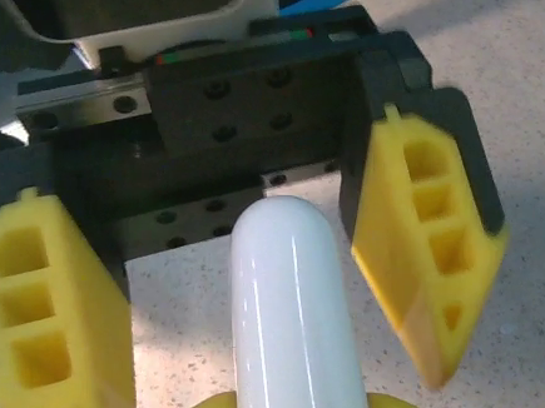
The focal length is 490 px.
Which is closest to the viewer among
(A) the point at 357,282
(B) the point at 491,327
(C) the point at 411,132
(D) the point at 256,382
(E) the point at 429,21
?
(D) the point at 256,382

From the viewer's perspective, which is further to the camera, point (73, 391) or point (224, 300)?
point (224, 300)

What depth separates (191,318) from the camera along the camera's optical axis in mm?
385

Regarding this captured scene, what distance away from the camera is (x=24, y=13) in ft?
0.302

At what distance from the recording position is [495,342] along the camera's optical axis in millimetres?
288

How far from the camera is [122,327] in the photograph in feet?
0.402

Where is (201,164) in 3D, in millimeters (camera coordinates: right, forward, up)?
(-20, 144, 11)

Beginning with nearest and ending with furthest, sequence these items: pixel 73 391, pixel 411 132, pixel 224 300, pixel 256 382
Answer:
pixel 256 382
pixel 73 391
pixel 411 132
pixel 224 300

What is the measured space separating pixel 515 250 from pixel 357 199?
23.2 centimetres

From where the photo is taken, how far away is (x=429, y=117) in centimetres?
12.2

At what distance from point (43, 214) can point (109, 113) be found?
3.5cm

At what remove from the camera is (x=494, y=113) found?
0.408 m

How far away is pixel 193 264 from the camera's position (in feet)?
1.381

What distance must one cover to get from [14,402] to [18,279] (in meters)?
0.024

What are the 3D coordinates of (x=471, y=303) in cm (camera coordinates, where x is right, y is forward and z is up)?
(4.4, 10.5, -2.2)

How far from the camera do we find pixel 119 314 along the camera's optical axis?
4.88 inches

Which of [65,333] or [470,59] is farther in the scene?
[470,59]

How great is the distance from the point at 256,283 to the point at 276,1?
8.6 centimetres

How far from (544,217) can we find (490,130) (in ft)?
0.319

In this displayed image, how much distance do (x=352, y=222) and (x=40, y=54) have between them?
148mm

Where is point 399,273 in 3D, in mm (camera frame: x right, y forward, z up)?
(31, 120, -17)

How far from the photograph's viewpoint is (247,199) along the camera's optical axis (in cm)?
15.6

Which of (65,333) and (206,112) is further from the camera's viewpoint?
(206,112)
